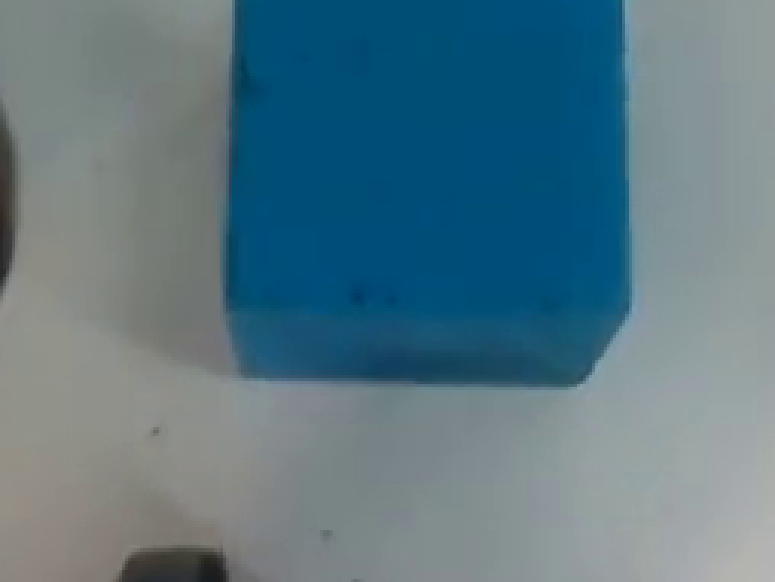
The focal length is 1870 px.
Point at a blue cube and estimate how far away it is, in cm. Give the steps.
Position in the image: (428, 156)
Endpoints: (229, 152), (625, 162)
Size in pixels = √((625 - 229)² + (162 - 152)²) = 396 px
Actual size ≈ 4.8 cm
Distance from the camera = focal length × actual size / size in pixels = 1870 × 4.8 / 396 = 22.7 cm
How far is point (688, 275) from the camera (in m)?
0.267
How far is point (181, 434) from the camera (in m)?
0.264
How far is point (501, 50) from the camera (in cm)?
22.8
